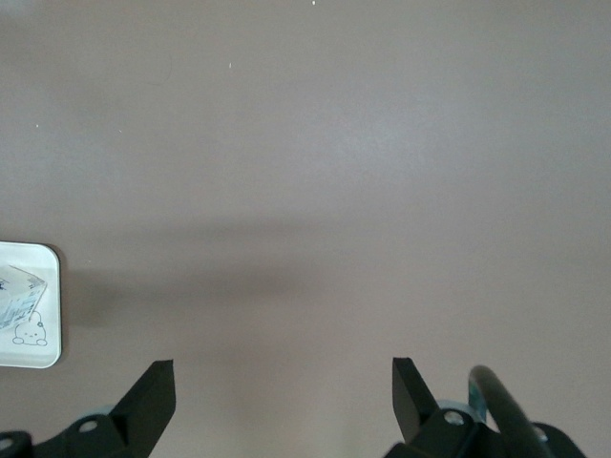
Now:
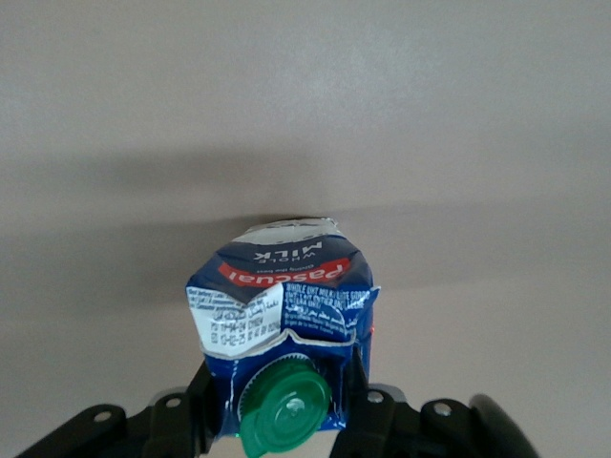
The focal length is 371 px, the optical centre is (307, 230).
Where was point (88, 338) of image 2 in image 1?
[198, 295]
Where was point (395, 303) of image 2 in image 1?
[367, 283]
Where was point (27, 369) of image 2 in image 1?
[164, 312]
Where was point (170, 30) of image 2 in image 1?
[252, 141]
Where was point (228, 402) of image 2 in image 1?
moved
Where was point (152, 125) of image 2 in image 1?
[241, 184]
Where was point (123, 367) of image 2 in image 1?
[214, 314]
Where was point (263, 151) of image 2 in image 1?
[294, 197]
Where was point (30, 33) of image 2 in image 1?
[191, 144]
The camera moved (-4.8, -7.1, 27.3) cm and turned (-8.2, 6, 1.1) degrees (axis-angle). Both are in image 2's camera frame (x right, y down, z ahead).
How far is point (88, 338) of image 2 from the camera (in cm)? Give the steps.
Same point in image 1: (198, 295)
Lens distortion: small
Corrected for the turn = (198, 295) rotated by (8.2, -6, -1.1) degrees = (157, 245)
Disparity in y = 245 - 338 = -93 px
Pixels from centre = 245 - 230 = 15 px
Depth = (focal length × move down - pixels from centre × move ahead) / disparity = (371 × (-7.1) - 15 × 27.3) / (-93) = (-2634.1 - 409.5) / (-93) = -3043.6 / (-93) = 32.7 cm
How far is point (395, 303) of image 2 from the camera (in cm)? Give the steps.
Same point in image 1: (367, 283)
Lens distortion: small
Corrected for the turn = (367, 283) rotated by (8.2, -6, -1.1) degrees = (328, 228)
Disparity in y = 228 - 303 = -75 px
Pixels from centre = 228 - 230 = -2 px
Depth = (focal length × move down - pixels from centre × move ahead) / disparity = (371 × (-7.1) - (-2) × 27.3) / (-75) = (-2634.1 - (-54.6)) / (-75) = -2579.5 / (-75) = 34.4 cm
